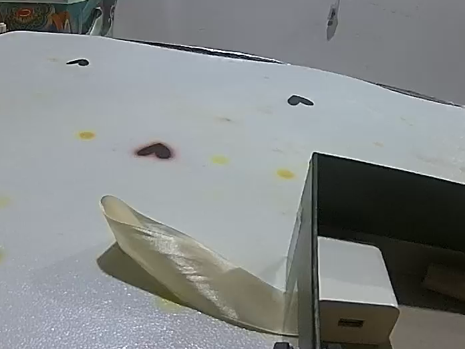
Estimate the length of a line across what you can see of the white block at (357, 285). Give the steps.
Real span ≈ 5.4 cm
Edges: (357, 242), (359, 342)
Span in pixels = √((359 − 357)² + (342 − 242)²) = 100 px
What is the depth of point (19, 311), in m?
0.214
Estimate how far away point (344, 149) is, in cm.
44.2
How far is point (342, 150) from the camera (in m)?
0.438
